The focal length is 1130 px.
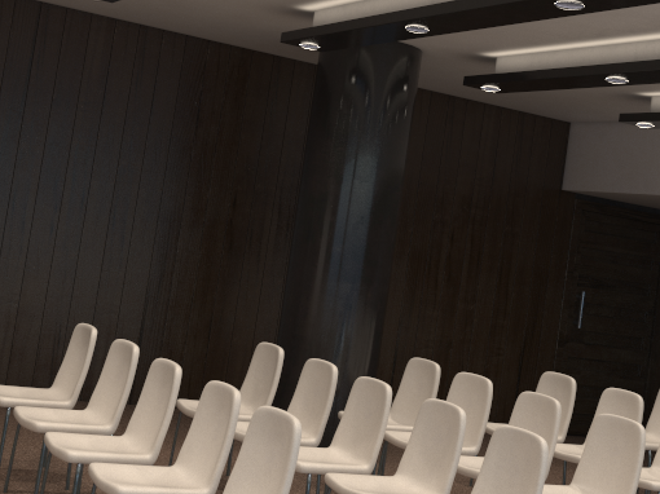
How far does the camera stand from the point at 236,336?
32.7ft

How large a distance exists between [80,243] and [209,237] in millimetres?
1150

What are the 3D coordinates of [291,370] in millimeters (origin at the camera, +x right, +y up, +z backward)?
(-290, -909, -8533)

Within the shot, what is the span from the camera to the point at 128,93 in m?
9.27

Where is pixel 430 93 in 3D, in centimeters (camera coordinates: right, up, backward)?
(95, 146, -1081)

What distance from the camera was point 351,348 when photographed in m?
8.49

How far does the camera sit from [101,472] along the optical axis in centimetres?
493

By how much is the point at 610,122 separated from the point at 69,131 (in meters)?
5.31

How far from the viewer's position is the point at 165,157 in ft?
31.1

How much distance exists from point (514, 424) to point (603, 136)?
5.07 metres

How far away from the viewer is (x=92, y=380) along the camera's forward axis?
933 centimetres

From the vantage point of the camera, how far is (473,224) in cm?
1117

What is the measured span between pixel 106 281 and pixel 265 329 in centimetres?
156

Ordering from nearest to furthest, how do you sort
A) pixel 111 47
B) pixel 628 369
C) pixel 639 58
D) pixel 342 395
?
pixel 639 58, pixel 342 395, pixel 111 47, pixel 628 369

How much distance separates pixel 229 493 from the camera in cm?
472

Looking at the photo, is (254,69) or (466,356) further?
(466,356)

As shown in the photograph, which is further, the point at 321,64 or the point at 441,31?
the point at 321,64

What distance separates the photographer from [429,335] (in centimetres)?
1101

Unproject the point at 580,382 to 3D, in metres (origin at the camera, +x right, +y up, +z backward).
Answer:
(2.55, -1.36, -12.04)

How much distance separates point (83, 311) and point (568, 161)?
17.2 feet

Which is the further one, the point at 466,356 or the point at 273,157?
the point at 466,356

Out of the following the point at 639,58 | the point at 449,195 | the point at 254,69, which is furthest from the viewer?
the point at 449,195

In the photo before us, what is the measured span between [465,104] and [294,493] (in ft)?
16.3
